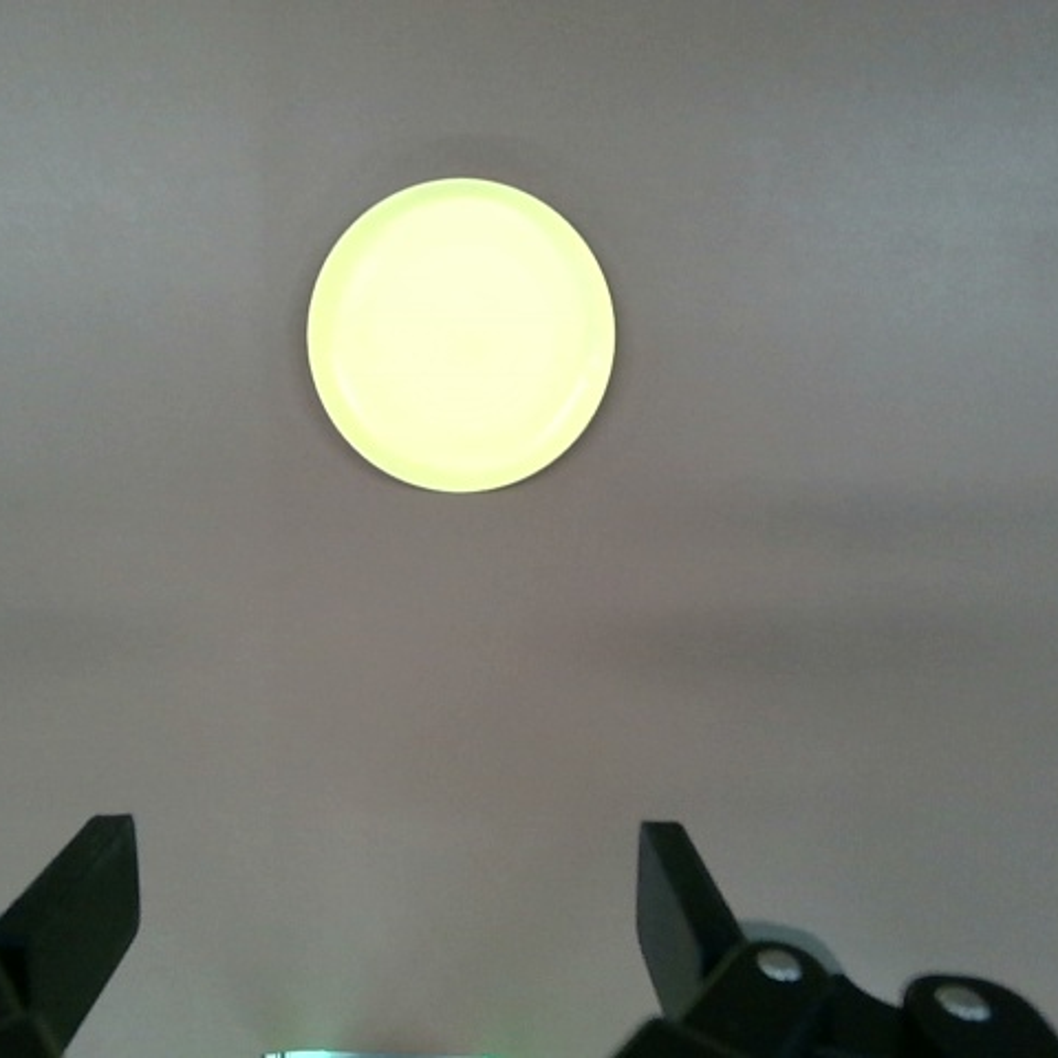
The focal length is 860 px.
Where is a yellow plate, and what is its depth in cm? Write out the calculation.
Location: (459, 331)
Endpoints: (460, 179), (460, 490)
Size in the image = 490 − 179 = 311 px
Real size ≈ 18.5 cm
Distance from the camera = focal length × real size / size in the image = 860 × 18.5 / 311 = 51.2 cm
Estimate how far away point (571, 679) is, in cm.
58.1
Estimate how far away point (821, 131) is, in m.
0.494
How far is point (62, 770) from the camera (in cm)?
60.5
